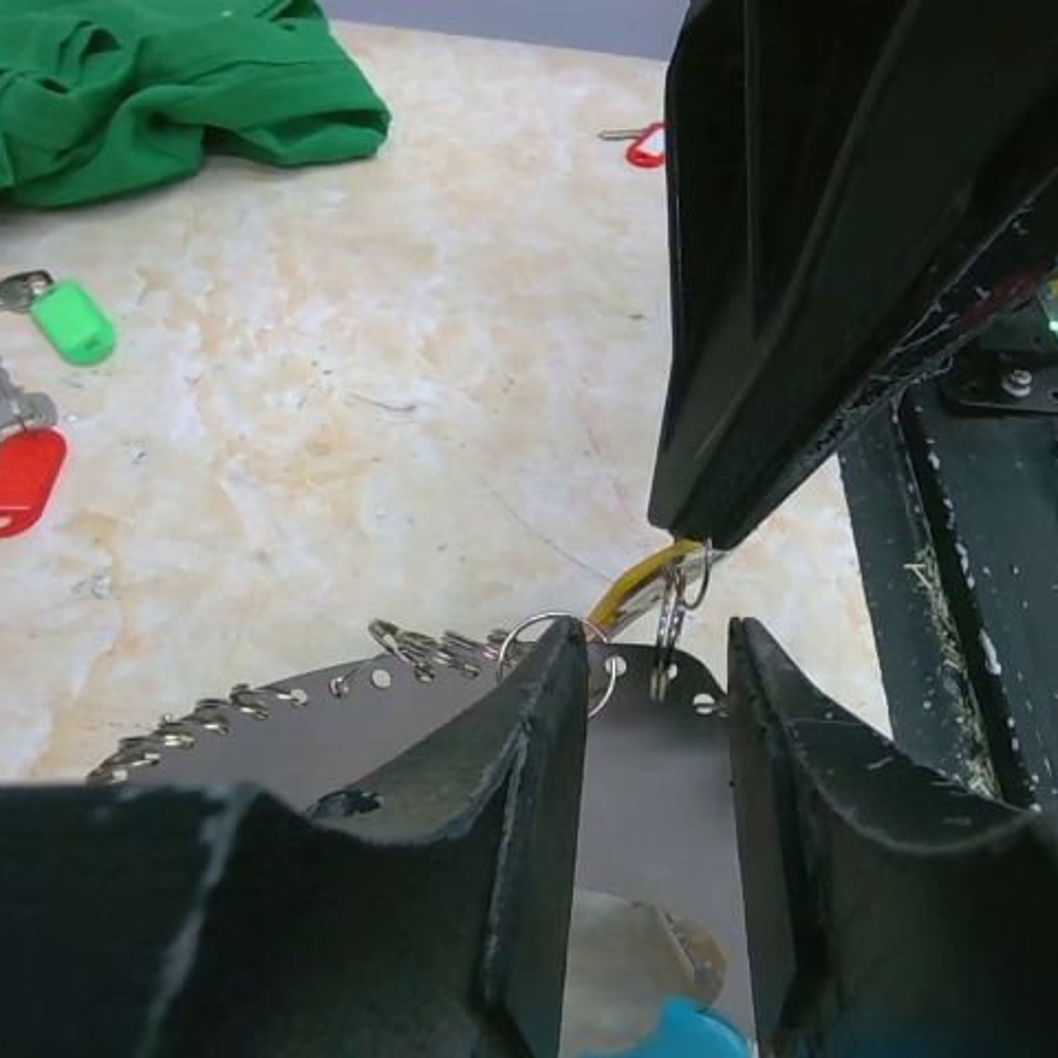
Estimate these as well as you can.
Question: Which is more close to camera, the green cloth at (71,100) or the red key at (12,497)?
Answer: Looks like the red key.

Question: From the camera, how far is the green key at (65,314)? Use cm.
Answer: Approximately 34.7 cm.

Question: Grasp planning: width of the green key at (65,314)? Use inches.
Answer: My estimate is 0.9 in.

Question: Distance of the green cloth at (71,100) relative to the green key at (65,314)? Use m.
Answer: That's roughly 0.099 m.

